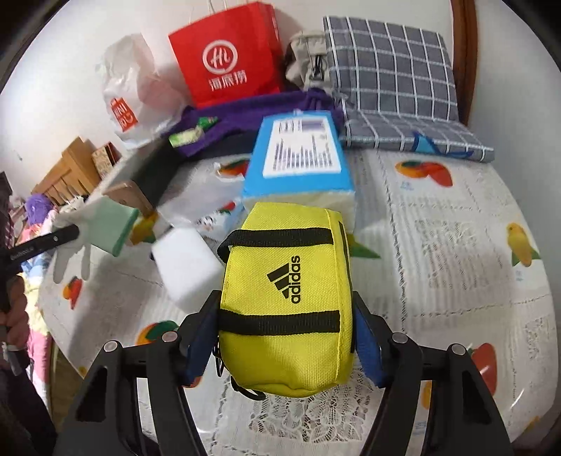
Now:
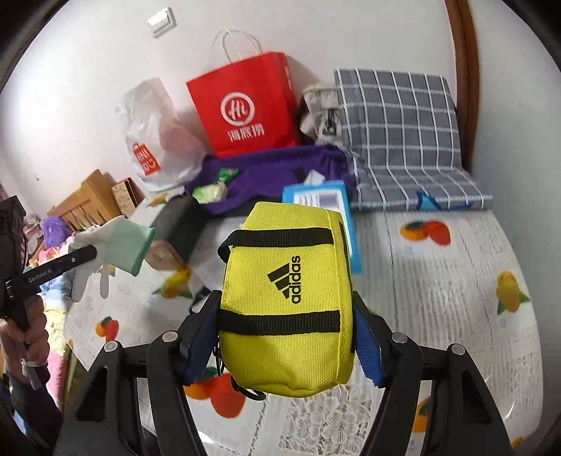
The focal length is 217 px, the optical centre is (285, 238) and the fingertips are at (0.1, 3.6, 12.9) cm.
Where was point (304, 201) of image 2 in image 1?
[285, 126]
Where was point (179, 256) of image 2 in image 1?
[147, 201]
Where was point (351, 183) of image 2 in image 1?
[339, 118]
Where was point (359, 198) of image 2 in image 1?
[348, 132]
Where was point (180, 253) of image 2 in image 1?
[148, 198]
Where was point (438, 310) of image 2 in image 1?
[447, 252]
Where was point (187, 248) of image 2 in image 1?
[156, 193]
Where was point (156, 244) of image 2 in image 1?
[123, 187]
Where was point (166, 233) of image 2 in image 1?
[134, 174]
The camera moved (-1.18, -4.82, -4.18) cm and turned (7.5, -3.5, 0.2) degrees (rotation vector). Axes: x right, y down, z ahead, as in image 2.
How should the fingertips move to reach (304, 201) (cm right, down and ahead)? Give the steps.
Match in image 1: (285, 126)
Lens distortion: too large to triangulate
Estimated depth ≈ 27.6 cm
Right of the camera = (x - centre x) * depth / focal length = (304 - 285) * 27.6 / 217 = 2.4 cm
Down from the camera = (y - centre y) * depth / focal length = (201 - 238) * 27.6 / 217 = -4.7 cm
Offset = (right, down, depth) - fingertips = (2.4, -4.7, 27.6) - (0.1, 3.6, 12.9) = (2.3, -8.3, 14.7) cm
Between the fingers? no
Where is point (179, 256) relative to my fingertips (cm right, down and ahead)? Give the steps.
Match in image 1: (147, 201)
Lens distortion: too large to triangulate
Estimated depth ≈ 31.1 cm
Right of the camera ≈ -16.6 cm
Down from the camera ≈ 2.8 cm
Offset = (right, down, depth) - fingertips = (-16.6, 2.8, 31.1) - (0.1, 3.6, 12.9) = (-16.7, -0.8, 18.2) cm
Between the fingers? no
